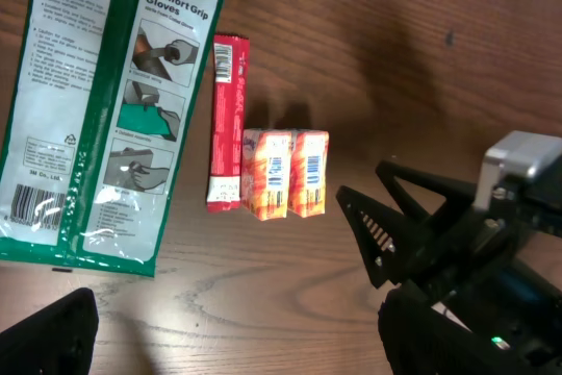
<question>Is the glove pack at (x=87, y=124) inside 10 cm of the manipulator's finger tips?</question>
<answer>No.</answer>
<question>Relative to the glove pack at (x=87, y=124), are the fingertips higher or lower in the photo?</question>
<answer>Lower.</answer>
